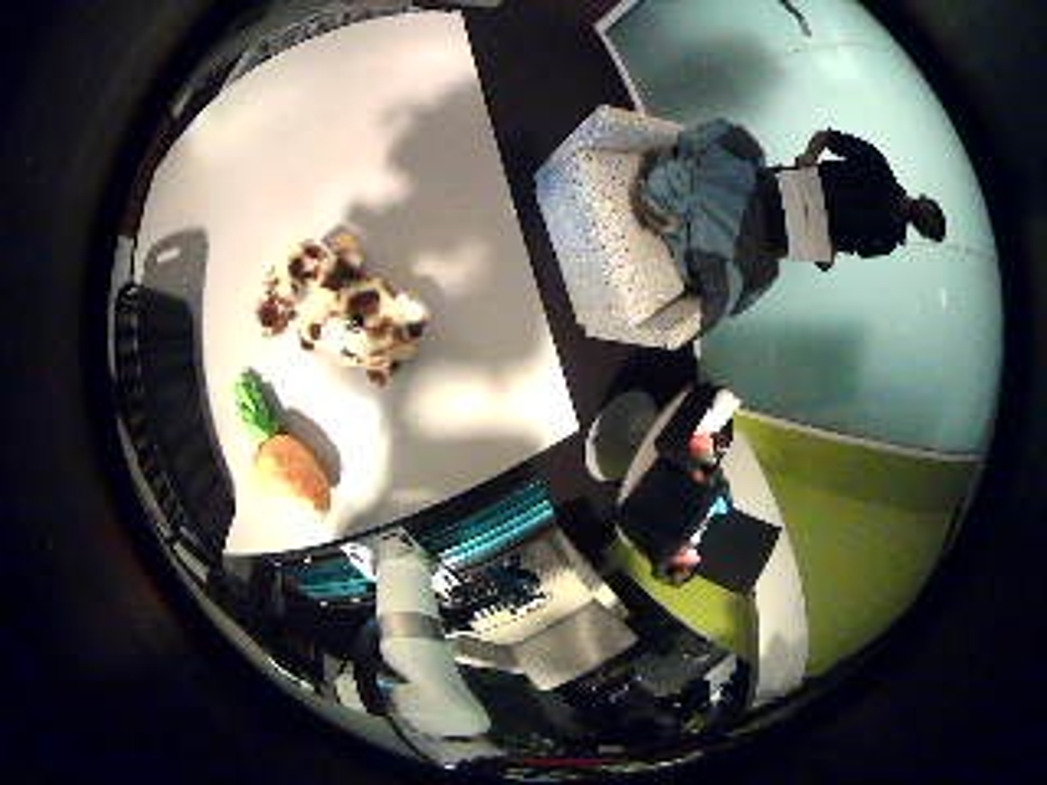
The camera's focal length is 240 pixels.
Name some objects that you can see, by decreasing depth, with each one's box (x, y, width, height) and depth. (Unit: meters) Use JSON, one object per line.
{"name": "white dotted armchair", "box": [537, 105, 163, 245], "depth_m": 0.792}
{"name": "blue cloth", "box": [638, 118, 128, 212], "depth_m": 0.781}

